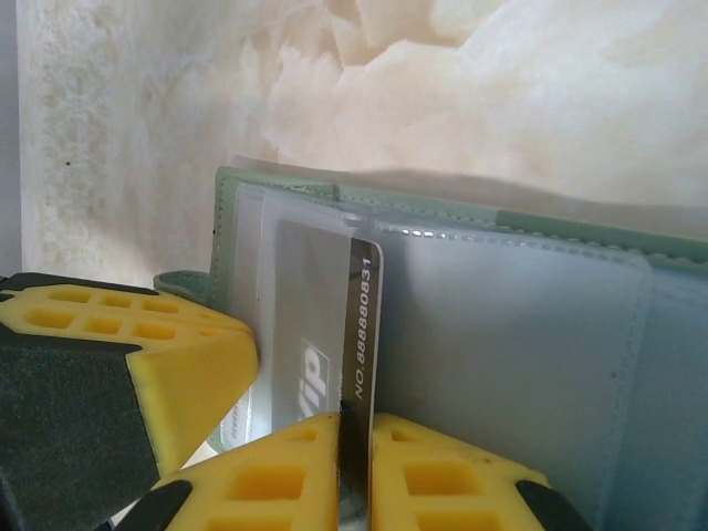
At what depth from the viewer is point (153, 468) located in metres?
0.107

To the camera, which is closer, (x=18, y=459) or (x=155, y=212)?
(x=18, y=459)

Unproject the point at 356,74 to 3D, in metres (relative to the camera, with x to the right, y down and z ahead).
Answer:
(0.001, -0.048, 0.107)

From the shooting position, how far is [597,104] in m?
0.070

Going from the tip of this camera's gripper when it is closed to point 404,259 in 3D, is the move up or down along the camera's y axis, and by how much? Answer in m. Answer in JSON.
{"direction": "up", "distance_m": 0.038}

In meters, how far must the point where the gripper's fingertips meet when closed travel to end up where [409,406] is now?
0.014

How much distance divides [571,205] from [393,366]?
0.046 metres

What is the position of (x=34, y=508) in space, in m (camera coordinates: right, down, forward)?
(-0.072, 0.054, 0.097)

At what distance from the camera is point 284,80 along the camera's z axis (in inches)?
5.02

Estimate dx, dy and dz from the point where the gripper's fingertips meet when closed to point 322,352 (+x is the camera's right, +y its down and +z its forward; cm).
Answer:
(-0.8, -1.5, 1.4)

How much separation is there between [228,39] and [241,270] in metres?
0.081

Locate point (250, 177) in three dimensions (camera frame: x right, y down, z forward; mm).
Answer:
(-33, -29, 137)

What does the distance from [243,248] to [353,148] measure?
49 mm

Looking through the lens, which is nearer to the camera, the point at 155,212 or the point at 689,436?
the point at 689,436

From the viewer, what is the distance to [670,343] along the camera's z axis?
57 millimetres

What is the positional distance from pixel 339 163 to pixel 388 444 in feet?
0.229

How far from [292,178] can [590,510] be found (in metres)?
0.103

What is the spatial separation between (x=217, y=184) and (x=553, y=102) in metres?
0.112

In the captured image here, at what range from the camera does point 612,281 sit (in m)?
0.062

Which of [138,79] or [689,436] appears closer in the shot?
[689,436]

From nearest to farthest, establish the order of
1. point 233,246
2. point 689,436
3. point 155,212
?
point 689,436, point 233,246, point 155,212

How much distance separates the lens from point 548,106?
0.075 m

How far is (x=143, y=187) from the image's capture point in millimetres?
212

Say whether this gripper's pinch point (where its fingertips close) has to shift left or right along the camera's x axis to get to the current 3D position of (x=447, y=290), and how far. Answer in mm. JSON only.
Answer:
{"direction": "right", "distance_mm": 17}

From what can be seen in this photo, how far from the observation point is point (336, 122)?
0.113 metres

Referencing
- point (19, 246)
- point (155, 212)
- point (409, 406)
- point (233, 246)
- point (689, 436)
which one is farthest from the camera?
point (19, 246)

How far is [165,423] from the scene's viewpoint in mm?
105
